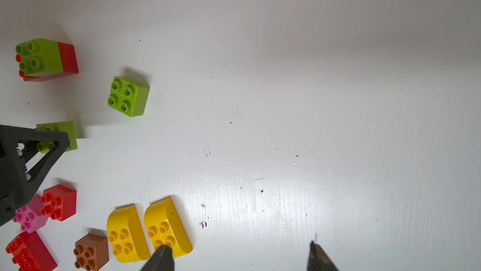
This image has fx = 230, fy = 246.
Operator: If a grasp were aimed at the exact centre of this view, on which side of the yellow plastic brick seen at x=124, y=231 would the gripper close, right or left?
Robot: Right.
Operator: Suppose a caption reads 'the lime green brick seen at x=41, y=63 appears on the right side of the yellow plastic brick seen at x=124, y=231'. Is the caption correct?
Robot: No.
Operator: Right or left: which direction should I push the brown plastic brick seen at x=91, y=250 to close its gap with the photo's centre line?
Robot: Right.
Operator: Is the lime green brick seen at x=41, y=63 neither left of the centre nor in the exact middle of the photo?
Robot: No.
